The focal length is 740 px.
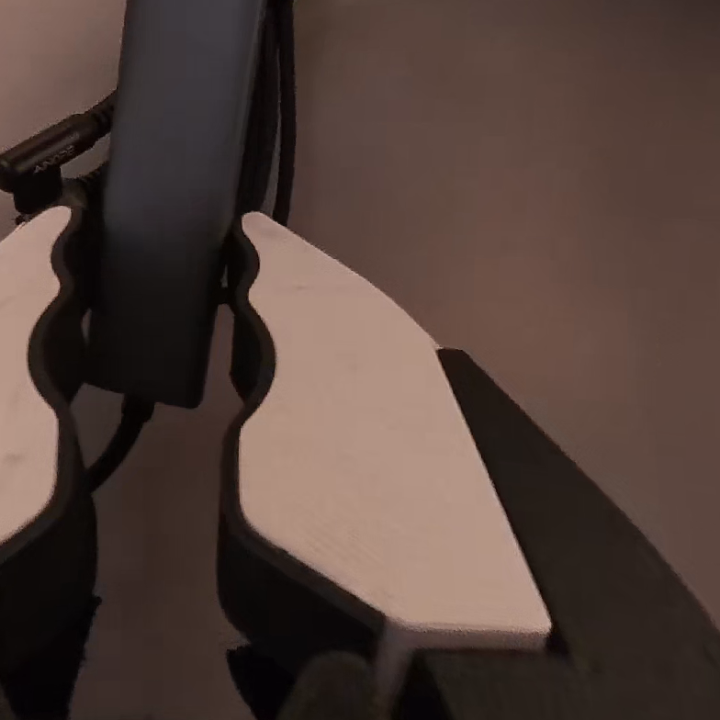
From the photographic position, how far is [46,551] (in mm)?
67

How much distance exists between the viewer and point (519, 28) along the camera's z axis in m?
0.254

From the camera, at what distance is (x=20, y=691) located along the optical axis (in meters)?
0.146

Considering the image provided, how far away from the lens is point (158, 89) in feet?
0.341

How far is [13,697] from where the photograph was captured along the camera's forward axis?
0.145m

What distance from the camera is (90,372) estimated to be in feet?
0.384

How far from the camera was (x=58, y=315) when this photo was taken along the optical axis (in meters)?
0.093
